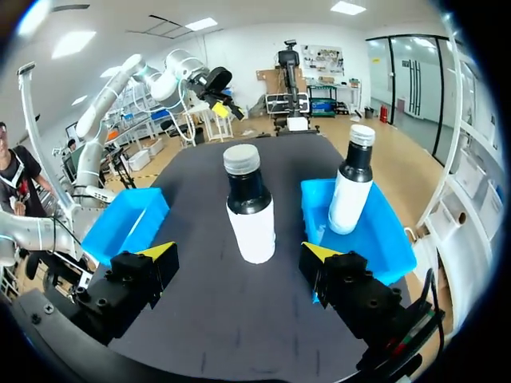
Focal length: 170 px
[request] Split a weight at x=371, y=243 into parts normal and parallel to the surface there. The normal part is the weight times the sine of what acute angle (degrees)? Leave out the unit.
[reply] 87
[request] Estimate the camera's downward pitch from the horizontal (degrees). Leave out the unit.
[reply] 39
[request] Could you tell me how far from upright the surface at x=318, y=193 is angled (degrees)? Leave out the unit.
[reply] 6
